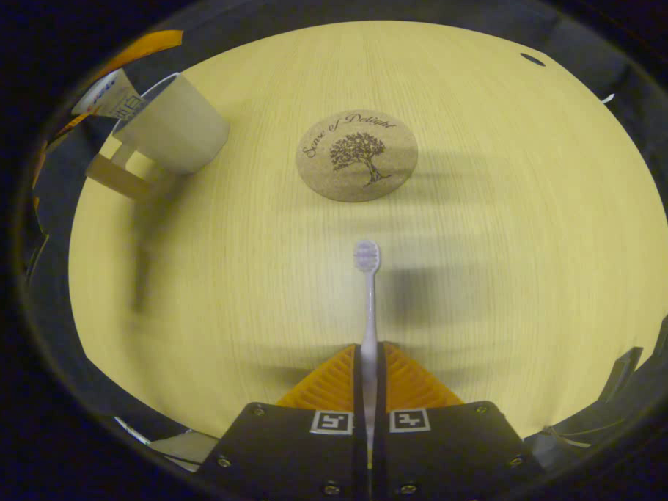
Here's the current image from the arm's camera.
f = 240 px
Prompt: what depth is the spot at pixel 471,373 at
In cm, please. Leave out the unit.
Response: 12.5

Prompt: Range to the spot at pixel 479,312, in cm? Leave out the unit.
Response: 13.2

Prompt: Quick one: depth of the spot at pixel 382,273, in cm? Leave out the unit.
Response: 15.1

